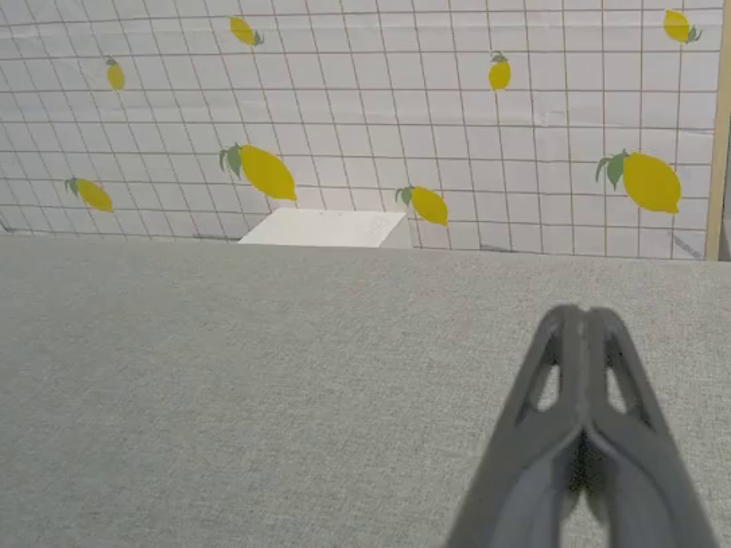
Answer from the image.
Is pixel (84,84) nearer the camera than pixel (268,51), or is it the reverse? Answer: pixel (268,51)
